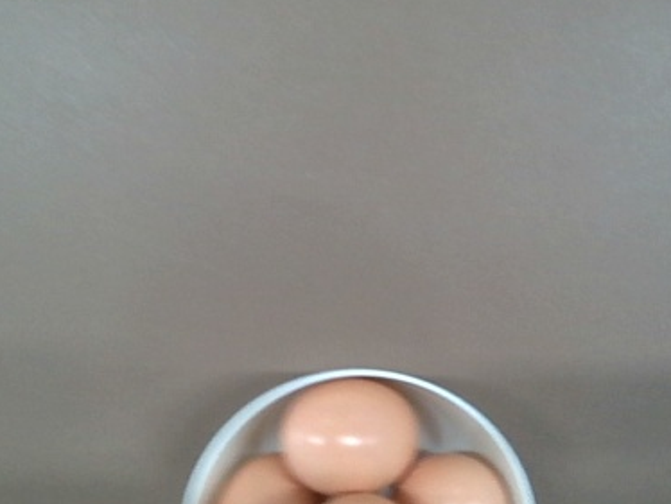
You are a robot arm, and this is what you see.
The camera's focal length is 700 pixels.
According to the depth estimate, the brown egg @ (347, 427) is 9.0 in from the camera.
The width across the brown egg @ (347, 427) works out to 1.8 in.
